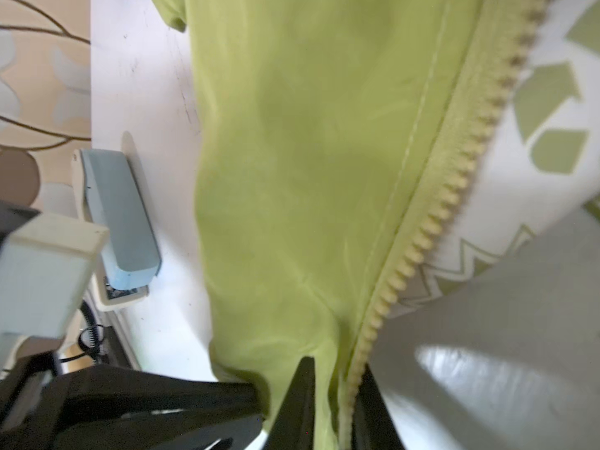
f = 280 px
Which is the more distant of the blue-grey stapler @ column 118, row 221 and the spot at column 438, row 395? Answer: The blue-grey stapler @ column 118, row 221
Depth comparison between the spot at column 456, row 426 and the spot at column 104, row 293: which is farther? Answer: The spot at column 104, row 293
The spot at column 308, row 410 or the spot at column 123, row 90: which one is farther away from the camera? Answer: The spot at column 123, row 90
